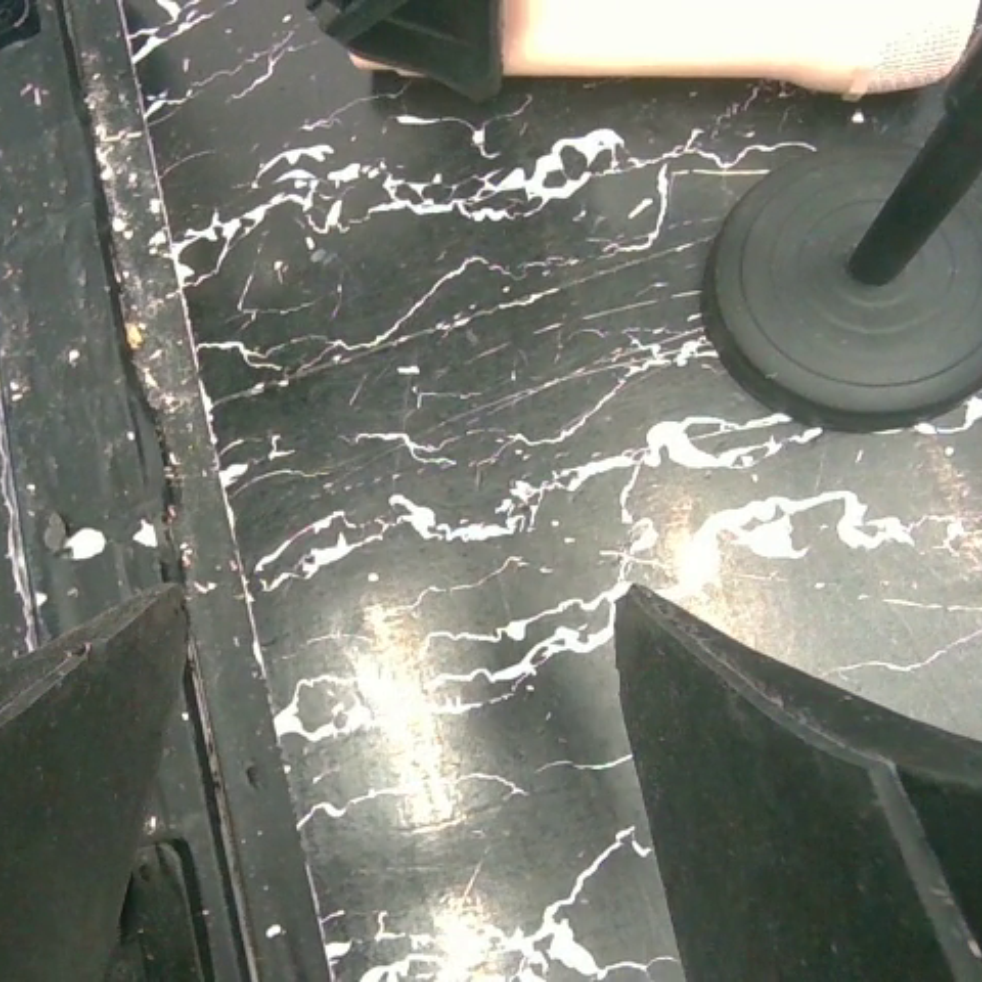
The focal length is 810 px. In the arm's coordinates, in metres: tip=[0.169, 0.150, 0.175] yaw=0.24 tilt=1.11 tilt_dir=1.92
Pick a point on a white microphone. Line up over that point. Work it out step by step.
White microphone: at (850, 50)
Where the gripper would land: (490, 647)
Gap right in the image ≈ 0.138 m
Gap up in the image ≈ 0.205 m
Image right, in the arm's axes = (cos(yaw), sin(yaw)) = (cos(0.24), sin(0.24)) = (0.971, 0.238)
Image up, in the arm's axes = (-sin(yaw), cos(yaw)) = (-0.238, 0.971)
Move = gap right * image right + gap up * image up = 0.138 * (0.971, 0.238) + 0.205 * (-0.238, 0.971) = (0.085, 0.232) m
New position = tip + move = (0.169, 0.150) + (0.085, 0.232) = (0.254, 0.382) m
Length of the move = sqrt(0.085^2 + 0.232^2) = 0.247 m
Lined up to begin with (within 0.02 m)? 0.247 >= 0.02, so no
